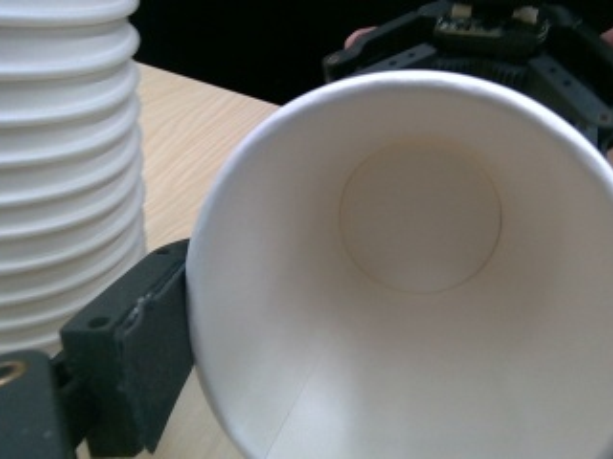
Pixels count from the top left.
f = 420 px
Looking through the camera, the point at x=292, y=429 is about 8.6 cm away.
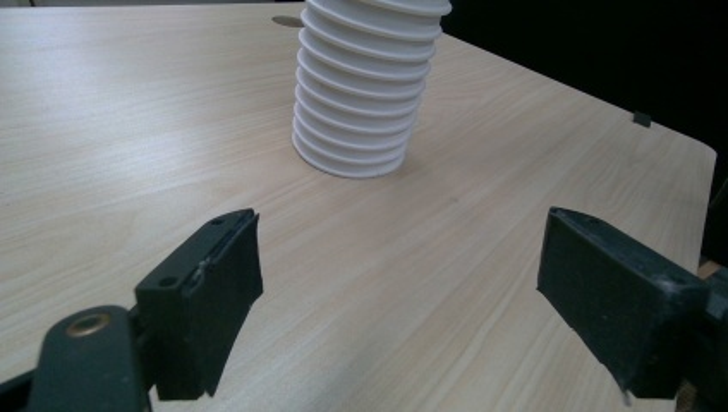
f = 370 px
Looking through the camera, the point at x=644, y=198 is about 32.2 cm away.
